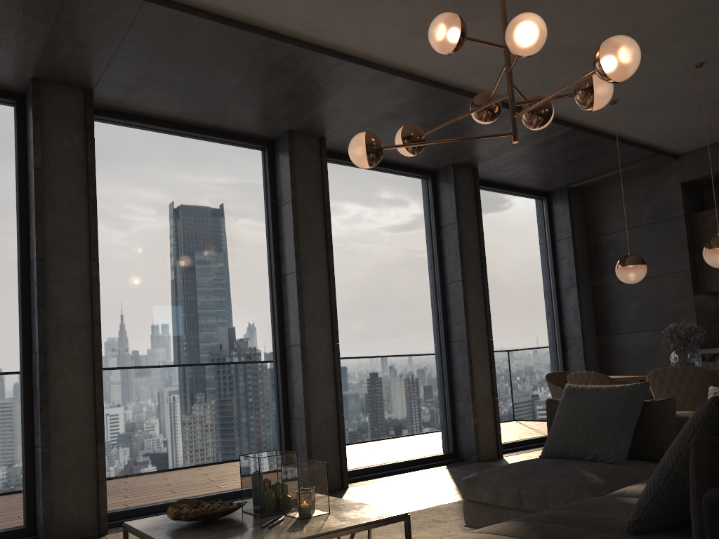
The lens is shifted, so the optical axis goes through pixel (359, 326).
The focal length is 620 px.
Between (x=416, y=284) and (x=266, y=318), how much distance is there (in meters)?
1.75

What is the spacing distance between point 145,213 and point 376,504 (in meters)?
2.76

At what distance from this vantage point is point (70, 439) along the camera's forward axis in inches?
157

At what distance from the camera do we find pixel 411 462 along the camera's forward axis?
5908 millimetres

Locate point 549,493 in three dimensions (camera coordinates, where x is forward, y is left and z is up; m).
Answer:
(2.87, -0.88, -0.77)

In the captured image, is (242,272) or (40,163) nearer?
(40,163)

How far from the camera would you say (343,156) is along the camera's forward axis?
583cm

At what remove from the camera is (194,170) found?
498 centimetres

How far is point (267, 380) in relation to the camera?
5.15 metres

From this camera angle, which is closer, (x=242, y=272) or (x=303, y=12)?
(x=303, y=12)

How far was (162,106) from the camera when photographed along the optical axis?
4603 mm

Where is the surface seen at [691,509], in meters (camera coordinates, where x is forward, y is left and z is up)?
(1.62, -0.87, -0.48)

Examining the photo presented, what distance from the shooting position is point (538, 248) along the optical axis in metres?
7.47

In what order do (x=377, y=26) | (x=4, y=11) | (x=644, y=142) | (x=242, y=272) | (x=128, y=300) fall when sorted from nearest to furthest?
(x=4, y=11) < (x=377, y=26) < (x=128, y=300) < (x=242, y=272) < (x=644, y=142)

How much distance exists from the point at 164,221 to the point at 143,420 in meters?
1.52

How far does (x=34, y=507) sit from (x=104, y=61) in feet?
9.52

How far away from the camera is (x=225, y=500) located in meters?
4.79

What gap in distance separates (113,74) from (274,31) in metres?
1.15

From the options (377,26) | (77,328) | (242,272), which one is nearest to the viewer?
(377,26)

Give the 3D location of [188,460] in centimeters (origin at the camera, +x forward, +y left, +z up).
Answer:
(470, 129, -102)

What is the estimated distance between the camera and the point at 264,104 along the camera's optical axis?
15.4ft

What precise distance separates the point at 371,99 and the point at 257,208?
1328mm

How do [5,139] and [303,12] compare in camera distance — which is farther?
[5,139]
